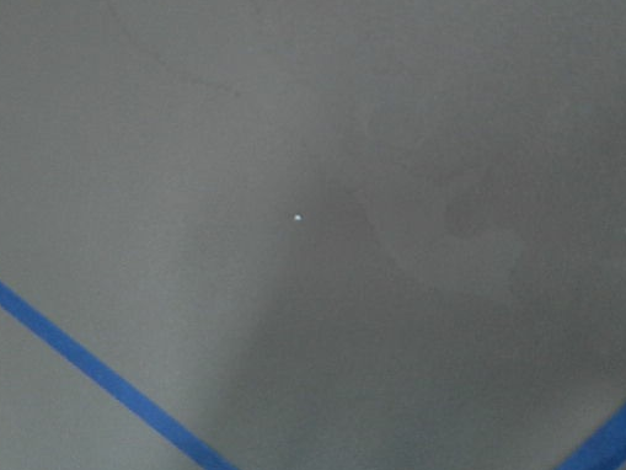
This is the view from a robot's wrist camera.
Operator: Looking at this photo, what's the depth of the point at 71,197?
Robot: It's 18.5 cm away.
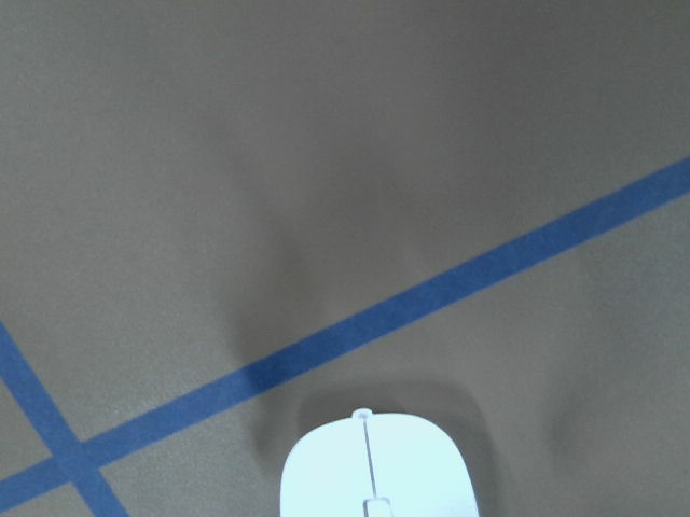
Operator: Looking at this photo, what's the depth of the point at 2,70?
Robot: It's 14.1 cm away.
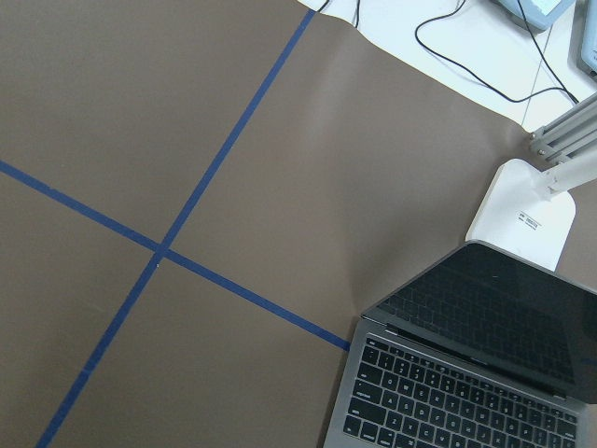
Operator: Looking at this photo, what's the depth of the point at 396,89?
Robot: It's 60.6 cm away.
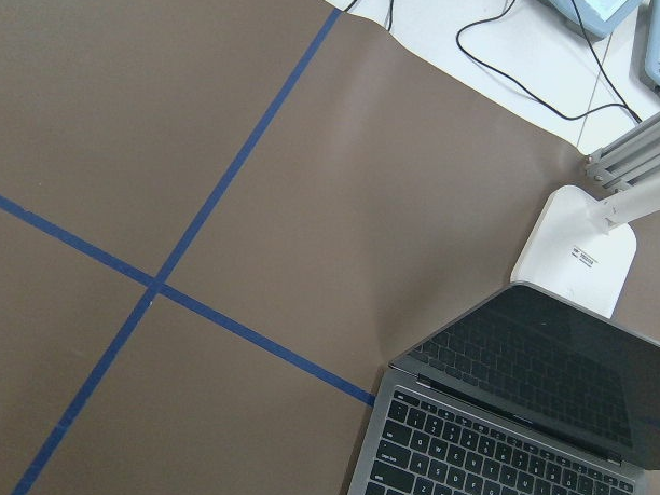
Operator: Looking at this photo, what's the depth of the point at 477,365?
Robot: It's 43.4 cm away.
